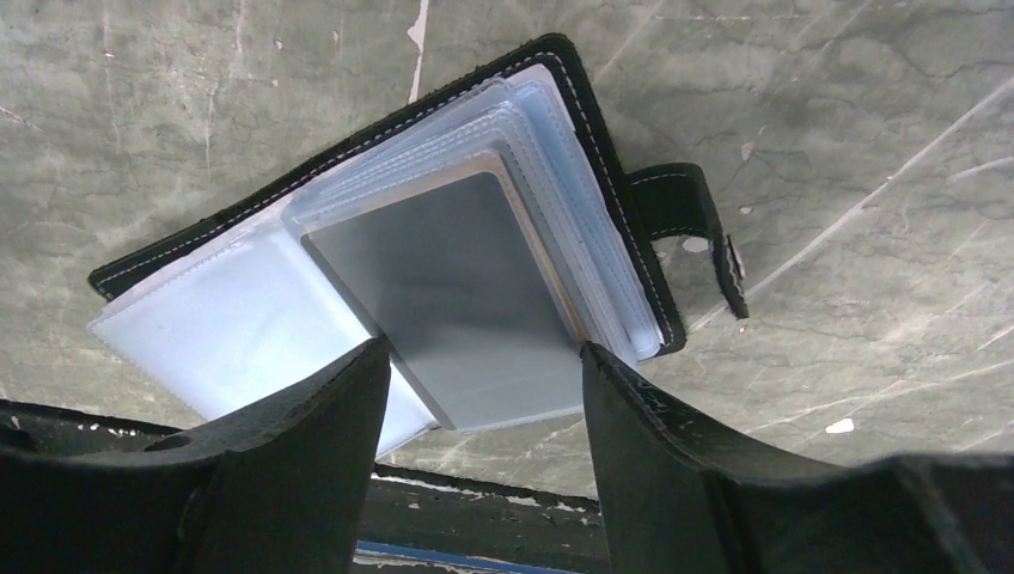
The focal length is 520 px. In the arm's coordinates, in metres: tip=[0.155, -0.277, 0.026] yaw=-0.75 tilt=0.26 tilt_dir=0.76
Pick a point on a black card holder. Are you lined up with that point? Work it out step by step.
Black card holder: pixel (660, 203)
Spot straight below the gripper: (484, 348)
Gap right in the picture ≈ 0.047 m
Gap up in the picture ≈ 0.041 m
Picture right, in the arm's axes = (cos(yaw), sin(yaw)) = (cos(-0.75), sin(-0.75)) = (0.732, -0.682)
Picture up, in the arm's axes = (-sin(yaw), cos(yaw)) = (0.682, 0.732)
Move = gap right × picture right + gap up × picture up = 0.047 × (0.732, -0.682) + 0.041 × (0.682, 0.732) = (0.062, -0.002) m
New position = tip + move = (0.155, -0.277) + (0.062, -0.002) = (0.217, -0.279) m
Length of the move = √(0.062² + (-0.002)²) = 0.062 m
Lined up (within 0.02 m)? 0.062 ≥ 0.02, so no
